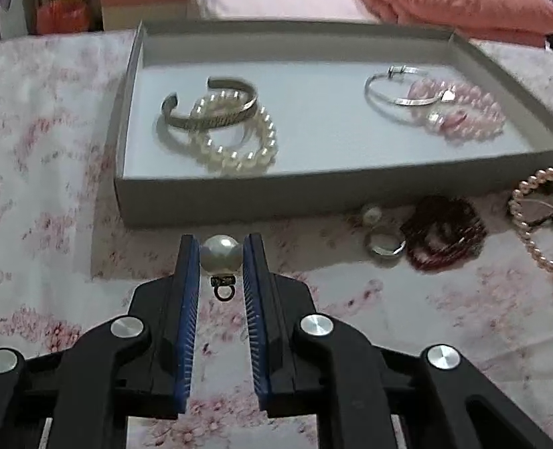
<question>How far away does the spot at (x=384, y=12) sit from the point where this was shot? Answer in cm.</question>
<answer>127.7 centimetres</answer>
<question>The spot at (x=331, y=232) is further than the spot at (x=237, y=338) by how much? Answer in cm.</question>
<answer>4.7 centimetres</answer>
<question>Is the spot at (x=369, y=90) nearer the camera than the spot at (x=349, y=338) is? Return a boolean.</question>
<answer>false</answer>
<question>The spot at (x=97, y=195) and the spot at (x=80, y=316): which of them is farther from the lens?</question>
<answer>the spot at (x=97, y=195)</answer>
